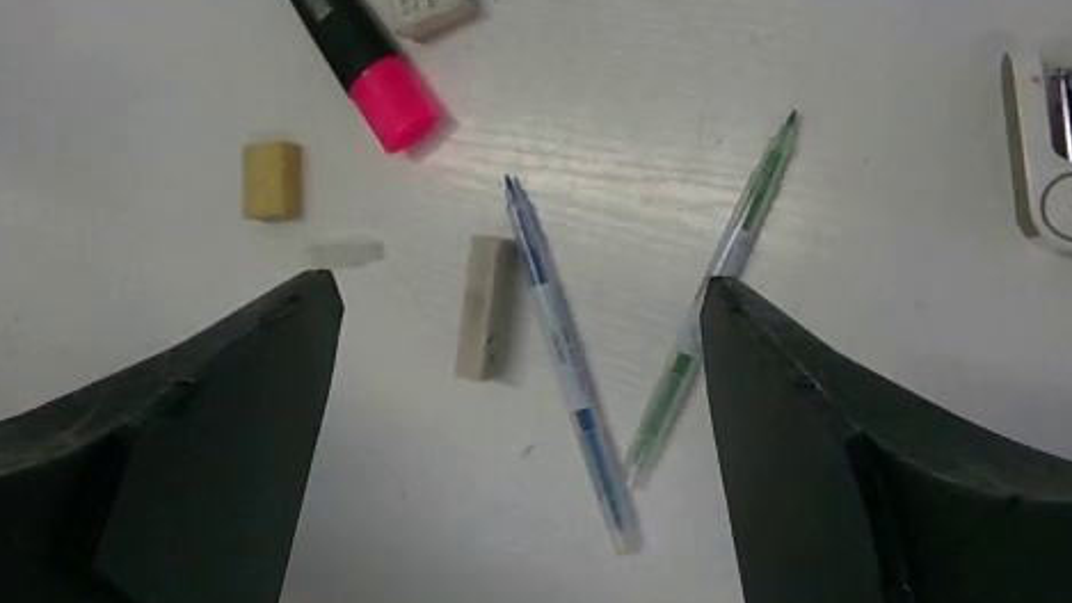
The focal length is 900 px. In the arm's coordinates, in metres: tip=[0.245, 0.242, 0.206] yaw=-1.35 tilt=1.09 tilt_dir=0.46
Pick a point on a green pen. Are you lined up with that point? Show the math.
Green pen: at (737, 245)
Spot straight below the gripper: (748, 317)
Gap right in the image ≈ -0.002 m
Gap up in the image ≈ 0.025 m
Image right, in the arm's axes = (cos(yaw), sin(yaw)) = (cos(-1.35), sin(-1.35)) = (0.219, -0.976)
Image up, in the arm's axes = (-sin(yaw), cos(yaw)) = (0.976, 0.219)
Move = gap right × image right + gap up × image up = -0.002 × (0.219, -0.976) + 0.025 × (0.976, 0.219) = (0.024, 0.007) m
New position = tip + move = (0.245, 0.242) + (0.024, 0.007) = (0.269, 0.249) m
Length of the move = √(0.024² + 0.007²) = 0.025 m
Lined up (within 0.02 m)? 0.025 ≥ 0.02, so no
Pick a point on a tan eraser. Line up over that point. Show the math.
Tan eraser: at (273, 161)
Spot straight below the gripper: (748, 317)
Gap right in the image ≈ -0.195 m
Gap up in the image ≈ 0.065 m
Image right, in the arm's axes = (cos(yaw), sin(yaw)) = (cos(-1.35), sin(-1.35)) = (0.219, -0.976)
Image up, in the arm's axes = (-sin(yaw), cos(yaw)) = (0.976, 0.219)
Move = gap right × image right + gap up × image up = -0.195 × (0.219, -0.976) + 0.065 × (0.976, 0.219) = (0.021, 0.205) m
New position = tip + move = (0.245, 0.242) + (0.021, 0.205) = (0.266, 0.447) m
Length of the move = √(0.021² + 0.205²) = 0.206 m
Lined up before moving (within 0.02 m)? 0.206 ≥ 0.02, so no
